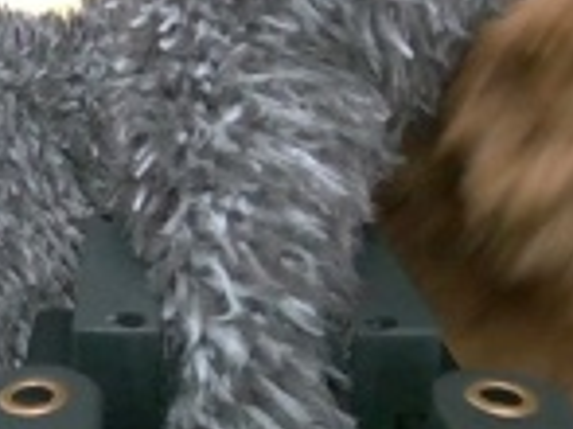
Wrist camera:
Question: The spot at pixel x=56, y=380 nearer to the lens than the spot at pixel x=325, y=17?
Answer: Yes.

Question: How much is the distance from the spot at pixel x=419, y=415 to the spot at pixel x=122, y=384, in centimeters? No need to be exact. Number only.
Answer: 3

Question: How far would I have to move to get from the spot at pixel x=325, y=17 to the spot at pixel x=169, y=64 in a straight line, in centimeters? No need to be exact. Number only.
Answer: 2

Question: Quick one: how much further out is the spot at pixel x=387, y=60 than the spot at pixel x=122, y=384, in centimeters? No need to be exact. Number only.
Answer: 2

Question: Need depth of the spot at pixel x=419, y=415 from the camera. (in centimeters) No need to be exact. Number only.
Answer: 9

